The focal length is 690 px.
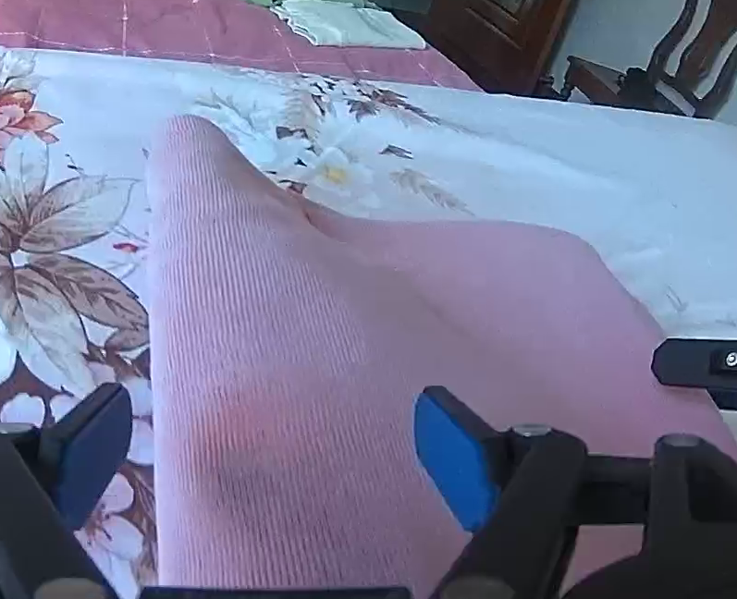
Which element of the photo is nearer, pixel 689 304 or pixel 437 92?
pixel 689 304

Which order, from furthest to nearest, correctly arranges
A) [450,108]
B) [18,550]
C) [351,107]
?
[450,108]
[351,107]
[18,550]

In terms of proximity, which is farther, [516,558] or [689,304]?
[689,304]

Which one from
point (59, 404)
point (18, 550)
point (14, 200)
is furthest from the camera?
point (14, 200)

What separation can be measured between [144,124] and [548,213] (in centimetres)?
26.1

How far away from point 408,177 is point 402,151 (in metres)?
0.032

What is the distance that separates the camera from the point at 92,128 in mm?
356

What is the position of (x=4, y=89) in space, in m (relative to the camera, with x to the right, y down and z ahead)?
(-0.216, -0.124, 0.357)

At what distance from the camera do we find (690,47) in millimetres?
2304

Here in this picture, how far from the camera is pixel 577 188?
0.483m

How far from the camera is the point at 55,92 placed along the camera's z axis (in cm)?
37.0

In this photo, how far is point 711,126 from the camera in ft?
2.371

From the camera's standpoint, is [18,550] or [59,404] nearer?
[18,550]

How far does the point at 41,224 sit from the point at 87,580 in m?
0.265

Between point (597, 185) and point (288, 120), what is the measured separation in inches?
9.31

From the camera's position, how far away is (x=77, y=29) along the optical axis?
39.76 inches

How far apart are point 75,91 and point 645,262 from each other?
38.2 centimetres

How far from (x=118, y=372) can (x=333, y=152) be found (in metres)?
0.221

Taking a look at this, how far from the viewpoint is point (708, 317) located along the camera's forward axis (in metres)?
0.409

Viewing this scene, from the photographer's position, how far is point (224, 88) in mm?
435

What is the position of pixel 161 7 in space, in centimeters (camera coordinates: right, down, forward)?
(-38.7, -55.5, 118.8)

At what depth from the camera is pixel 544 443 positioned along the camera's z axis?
105 mm

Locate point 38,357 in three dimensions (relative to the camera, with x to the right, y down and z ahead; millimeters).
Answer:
(-123, 24, 238)
